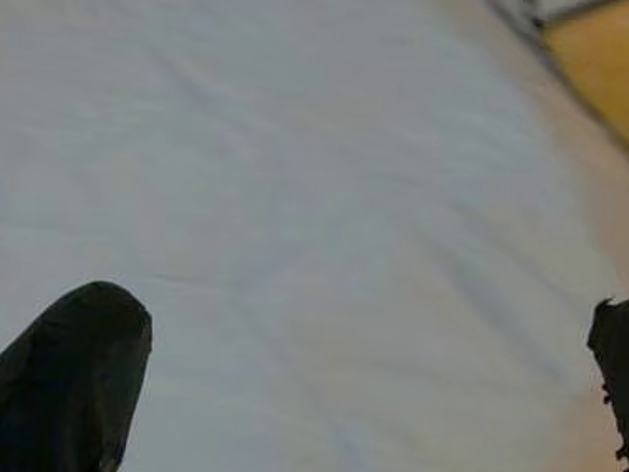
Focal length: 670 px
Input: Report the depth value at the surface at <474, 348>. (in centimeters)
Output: 23.9 cm or so.
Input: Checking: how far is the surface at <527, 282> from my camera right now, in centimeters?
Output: Close to 25.7 cm.
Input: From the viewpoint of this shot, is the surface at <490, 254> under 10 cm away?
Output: nope
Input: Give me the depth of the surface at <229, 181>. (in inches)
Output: The depth is 12.0 in.
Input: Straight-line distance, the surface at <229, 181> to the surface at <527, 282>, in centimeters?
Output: The distance is about 13.6 cm.
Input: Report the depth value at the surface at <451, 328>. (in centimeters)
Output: The depth is 24.5 cm.
